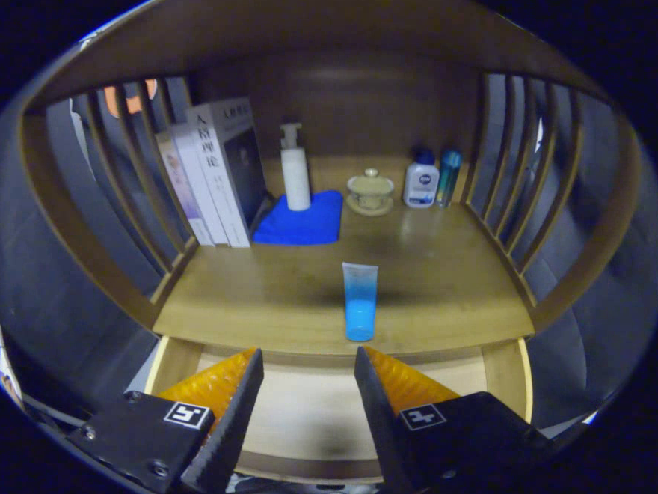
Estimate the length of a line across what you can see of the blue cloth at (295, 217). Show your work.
Actual span ≈ 12.9 cm
Opposite edges: (265, 217), (340, 217)
Apparent span = 340 - 265 = 75 px
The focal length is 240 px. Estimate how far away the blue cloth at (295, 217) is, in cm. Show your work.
Distance from the camera = focal length × actual span / apparent span = 240 × 12.9 / 75 = 41.3 cm
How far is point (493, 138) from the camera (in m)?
0.266
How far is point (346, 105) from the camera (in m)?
0.323
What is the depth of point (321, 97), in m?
0.314
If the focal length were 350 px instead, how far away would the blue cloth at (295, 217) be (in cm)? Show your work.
Distance from the camera = focal length × actual span / apparent span = 350 × 12.9 / 75 = 60.2 cm
